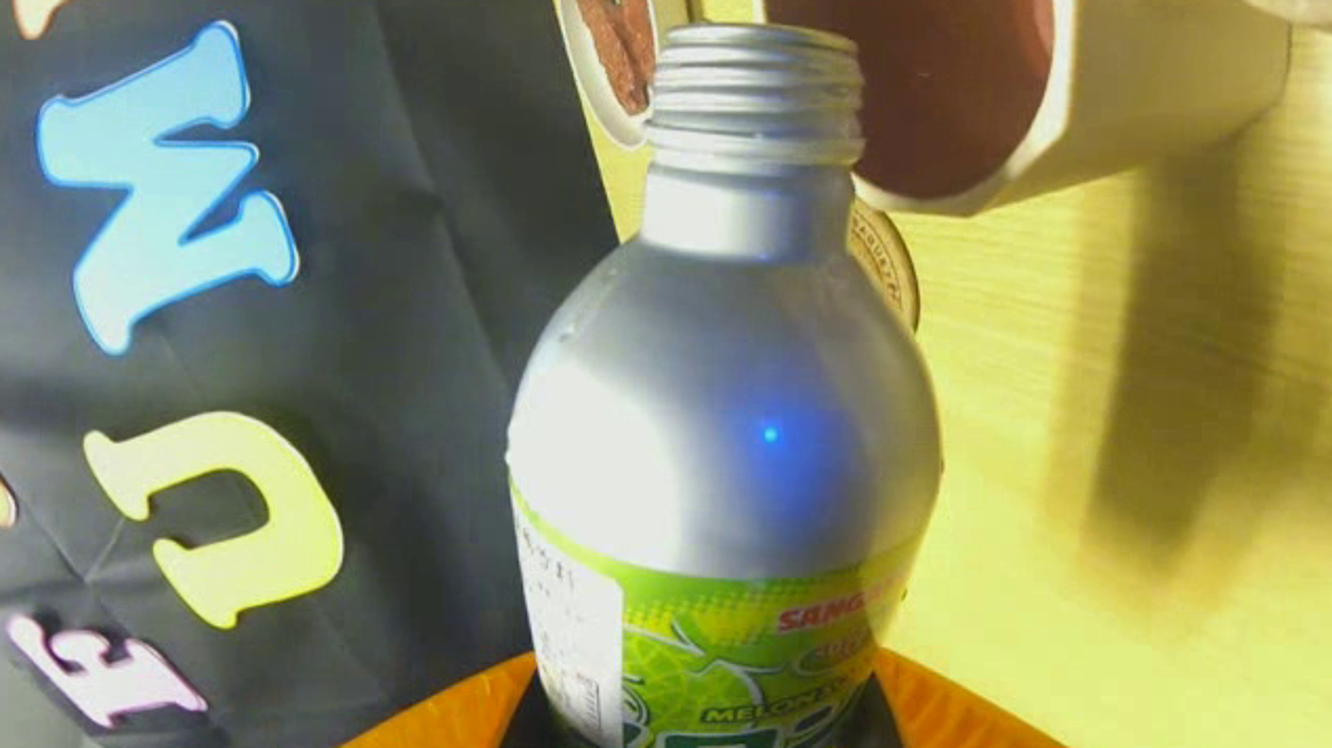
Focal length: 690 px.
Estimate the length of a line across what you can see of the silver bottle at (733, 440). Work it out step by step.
Physical span ≈ 5.7 cm
Edge pixels: (510, 470), (935, 414)
Span in pixels = √((935 - 510)² + (470 - 414)²) = 429 px
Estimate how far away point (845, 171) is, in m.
0.082
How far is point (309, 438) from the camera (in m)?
0.698
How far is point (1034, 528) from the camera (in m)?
0.277
